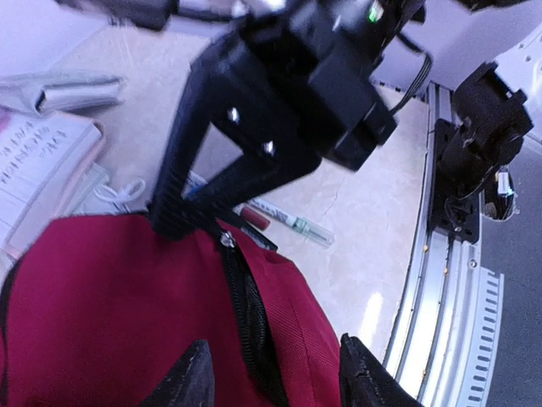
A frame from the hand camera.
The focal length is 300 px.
**Question:** Which is further into the scene, the spot at pixel 363,121 or the spot at pixel 125,306?
**Answer:** the spot at pixel 125,306

**Question:** Measured from the camera, is the spot at pixel 411,52 farther than the spot at pixel 102,281?
**Answer:** yes

**Question:** How far back from the lens is the spot at pixel 80,23?
**Answer:** approx. 50.0 cm

**Question:** distance from camera to the spot at pixel 464,382?
**Answer:** approx. 21.2 cm

**Question:** What depth does the camera see the spot at pixel 370,58 at?
**Answer:** approx. 11.5 cm

